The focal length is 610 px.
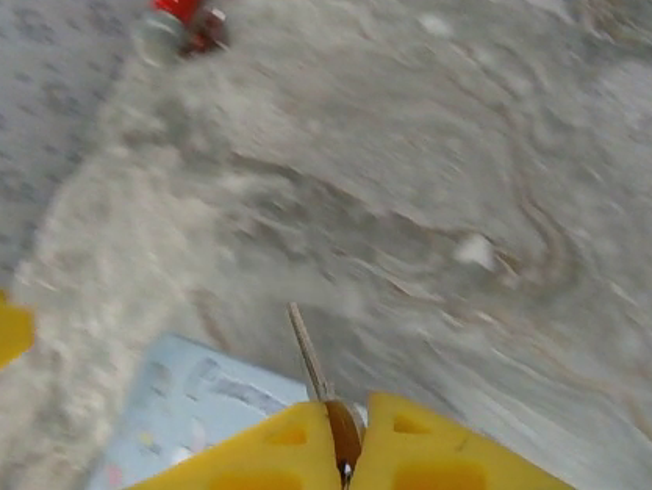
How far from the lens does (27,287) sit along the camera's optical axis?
646 millimetres

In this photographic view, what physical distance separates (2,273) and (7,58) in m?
0.243

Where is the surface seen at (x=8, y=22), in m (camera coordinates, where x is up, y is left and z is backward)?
(0.247, 0.353, -0.665)

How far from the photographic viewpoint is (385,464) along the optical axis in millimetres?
73

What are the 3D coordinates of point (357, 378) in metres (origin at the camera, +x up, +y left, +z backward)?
(-0.075, -0.018, -0.351)

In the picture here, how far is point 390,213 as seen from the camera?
38.1 cm

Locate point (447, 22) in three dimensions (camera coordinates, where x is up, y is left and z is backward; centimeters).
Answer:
(15.4, -8.5, -41.2)

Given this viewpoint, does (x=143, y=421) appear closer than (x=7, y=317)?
No

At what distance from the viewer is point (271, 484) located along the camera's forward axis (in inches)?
2.92

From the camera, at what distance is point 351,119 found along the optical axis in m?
0.436

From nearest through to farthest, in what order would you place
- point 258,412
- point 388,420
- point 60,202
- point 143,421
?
point 388,420
point 258,412
point 143,421
point 60,202

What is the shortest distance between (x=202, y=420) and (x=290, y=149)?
0.228m

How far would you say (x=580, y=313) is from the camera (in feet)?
0.942

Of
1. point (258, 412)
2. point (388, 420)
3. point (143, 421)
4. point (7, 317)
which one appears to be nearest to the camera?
point (388, 420)

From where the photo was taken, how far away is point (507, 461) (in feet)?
0.240

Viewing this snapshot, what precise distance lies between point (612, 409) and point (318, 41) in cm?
35.8

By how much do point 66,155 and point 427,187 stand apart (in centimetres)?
53.0

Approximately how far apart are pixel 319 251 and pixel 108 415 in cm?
21.7

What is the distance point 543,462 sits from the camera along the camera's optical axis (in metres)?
0.274

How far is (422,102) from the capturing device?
0.399 m

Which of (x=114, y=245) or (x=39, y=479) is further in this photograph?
(x=114, y=245)

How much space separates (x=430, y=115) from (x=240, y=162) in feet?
0.579

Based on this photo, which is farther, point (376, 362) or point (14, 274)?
point (14, 274)
